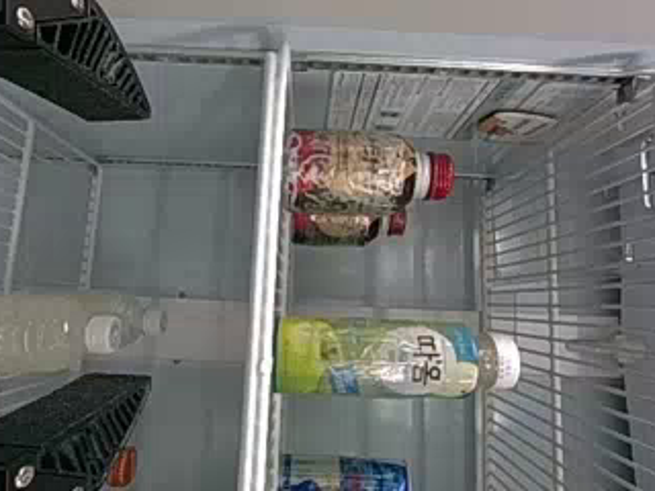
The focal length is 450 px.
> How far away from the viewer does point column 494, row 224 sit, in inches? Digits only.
24
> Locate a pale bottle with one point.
column 15, row 332
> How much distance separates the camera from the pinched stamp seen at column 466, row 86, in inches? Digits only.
No pinched stamp in this image.
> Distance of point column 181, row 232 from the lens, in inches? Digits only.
25
